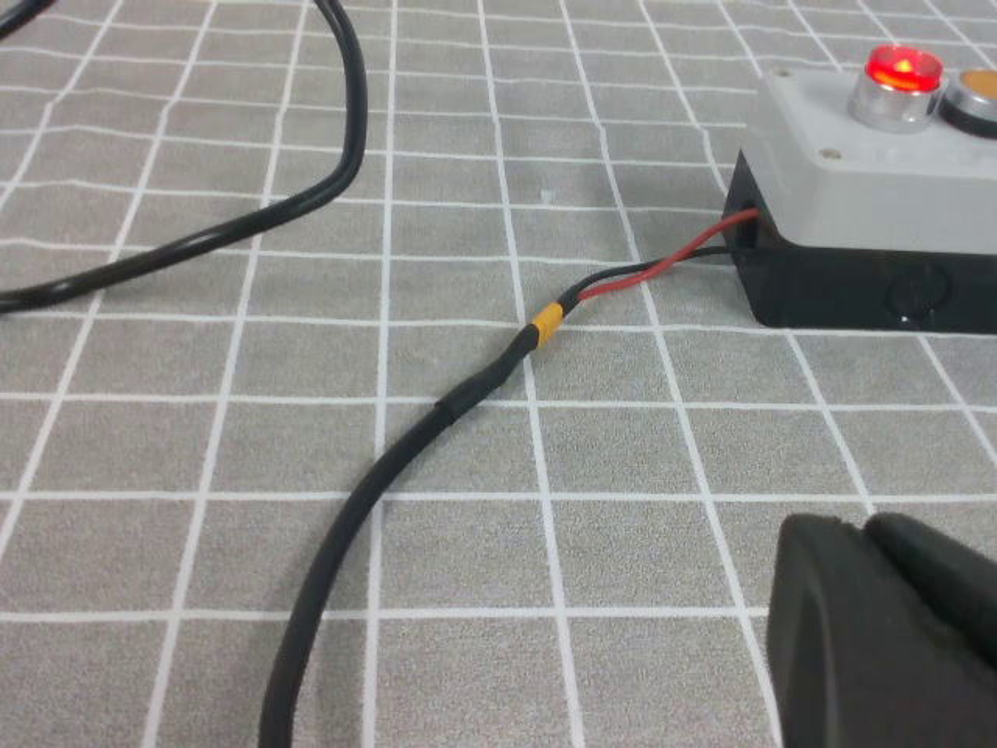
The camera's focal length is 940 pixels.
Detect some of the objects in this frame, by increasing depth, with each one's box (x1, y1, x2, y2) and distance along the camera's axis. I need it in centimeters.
- black cable: [259, 260, 661, 748], 21.1 cm
- black cable: [0, 0, 368, 315], 31.3 cm

